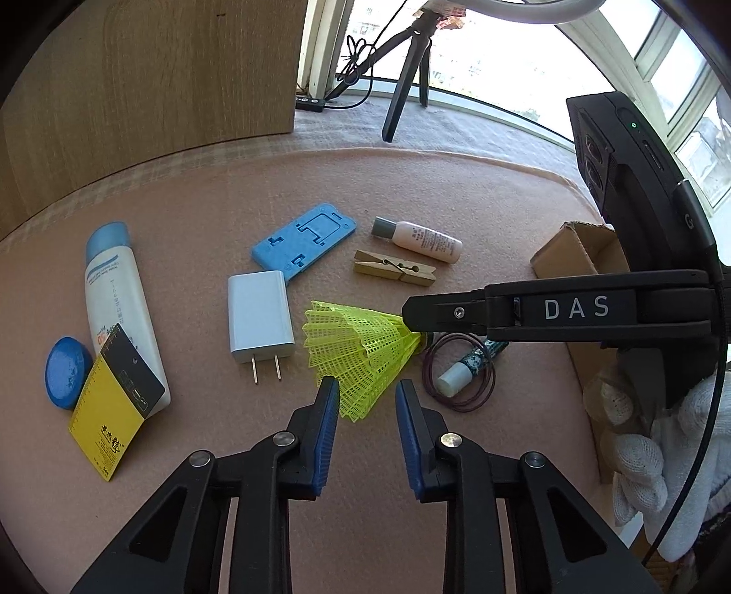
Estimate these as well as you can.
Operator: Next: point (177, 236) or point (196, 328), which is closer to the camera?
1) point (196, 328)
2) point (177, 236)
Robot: 1) point (196, 328)
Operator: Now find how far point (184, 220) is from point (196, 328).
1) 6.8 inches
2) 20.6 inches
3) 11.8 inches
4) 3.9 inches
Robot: 4) 3.9 inches
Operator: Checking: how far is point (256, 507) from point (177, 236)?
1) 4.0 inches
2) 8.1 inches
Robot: 2) 8.1 inches
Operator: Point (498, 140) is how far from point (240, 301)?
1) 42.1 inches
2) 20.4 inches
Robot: 2) 20.4 inches
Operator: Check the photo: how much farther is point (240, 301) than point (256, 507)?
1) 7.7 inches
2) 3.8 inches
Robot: 2) 3.8 inches
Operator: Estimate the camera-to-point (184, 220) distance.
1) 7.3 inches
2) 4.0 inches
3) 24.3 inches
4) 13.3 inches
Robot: 1) 7.3 inches
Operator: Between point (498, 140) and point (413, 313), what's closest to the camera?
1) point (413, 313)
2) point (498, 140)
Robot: 1) point (413, 313)
